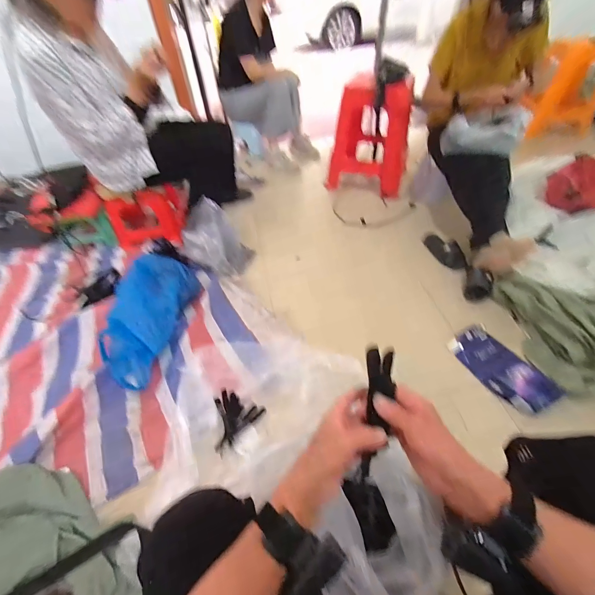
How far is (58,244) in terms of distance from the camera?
4.731 ft

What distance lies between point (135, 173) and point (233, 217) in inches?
18.54

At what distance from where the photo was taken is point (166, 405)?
0.852 m

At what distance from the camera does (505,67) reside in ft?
3.989

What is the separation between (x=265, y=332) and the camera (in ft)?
3.384

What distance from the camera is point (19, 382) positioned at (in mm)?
952

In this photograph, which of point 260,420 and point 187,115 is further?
point 187,115

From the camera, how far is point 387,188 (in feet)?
5.313

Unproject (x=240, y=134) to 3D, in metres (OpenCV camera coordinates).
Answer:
(-0.391, -1.123, 2.020)

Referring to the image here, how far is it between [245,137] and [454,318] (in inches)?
69.82

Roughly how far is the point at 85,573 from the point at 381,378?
769mm

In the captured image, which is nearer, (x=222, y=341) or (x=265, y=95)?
(x=222, y=341)

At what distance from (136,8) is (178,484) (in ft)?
7.104

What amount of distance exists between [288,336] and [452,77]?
129.7 centimetres

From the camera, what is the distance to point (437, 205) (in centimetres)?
164.8

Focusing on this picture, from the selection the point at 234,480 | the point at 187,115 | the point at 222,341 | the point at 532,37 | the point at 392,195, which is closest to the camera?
the point at 234,480

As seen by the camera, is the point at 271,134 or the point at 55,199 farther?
the point at 271,134

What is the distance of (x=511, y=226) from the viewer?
1264 mm

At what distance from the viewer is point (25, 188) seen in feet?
5.760

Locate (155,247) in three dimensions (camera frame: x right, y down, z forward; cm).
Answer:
(-67.3, -23.9, 139.0)

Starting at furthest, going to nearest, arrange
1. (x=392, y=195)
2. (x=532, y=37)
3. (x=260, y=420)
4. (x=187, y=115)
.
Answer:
(x=187, y=115) → (x=392, y=195) → (x=532, y=37) → (x=260, y=420)

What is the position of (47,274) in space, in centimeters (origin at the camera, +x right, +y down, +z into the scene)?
(-111.9, -10.4, 131.3)

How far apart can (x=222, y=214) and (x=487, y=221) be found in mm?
1037
